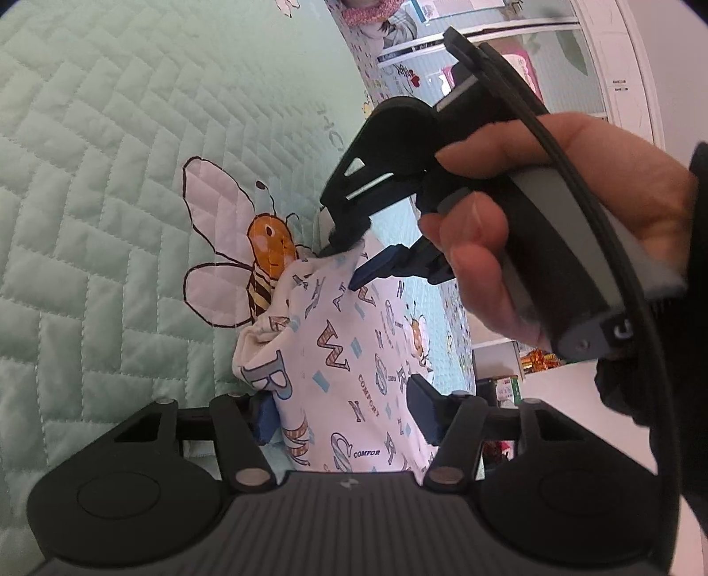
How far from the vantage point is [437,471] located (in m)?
0.06

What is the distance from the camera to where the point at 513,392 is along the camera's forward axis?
7.052ft

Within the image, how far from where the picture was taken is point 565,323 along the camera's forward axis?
2.86 inches

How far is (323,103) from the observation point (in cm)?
36.8

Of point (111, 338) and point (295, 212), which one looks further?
point (295, 212)

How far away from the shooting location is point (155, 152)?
0.411ft

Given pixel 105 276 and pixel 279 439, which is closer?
pixel 105 276

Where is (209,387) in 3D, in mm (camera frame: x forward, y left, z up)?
(134, 61, -38)

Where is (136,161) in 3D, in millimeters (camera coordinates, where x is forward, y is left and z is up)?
(115, 94, 62)

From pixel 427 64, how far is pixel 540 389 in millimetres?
2535

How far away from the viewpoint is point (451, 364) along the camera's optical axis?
0.87 metres

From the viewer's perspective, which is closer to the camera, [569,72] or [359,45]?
[359,45]

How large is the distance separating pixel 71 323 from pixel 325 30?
0.67m

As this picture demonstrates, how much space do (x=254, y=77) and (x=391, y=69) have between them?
6.708 ft

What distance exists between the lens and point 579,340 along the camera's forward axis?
72 millimetres

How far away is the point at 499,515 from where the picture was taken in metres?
0.05

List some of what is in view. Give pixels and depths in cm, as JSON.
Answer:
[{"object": "mint quilted bedspread", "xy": [89, 177], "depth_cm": 9.1}, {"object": "printed bee", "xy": [266, 253], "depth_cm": 19.8}]

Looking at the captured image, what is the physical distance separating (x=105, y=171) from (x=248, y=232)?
96 millimetres
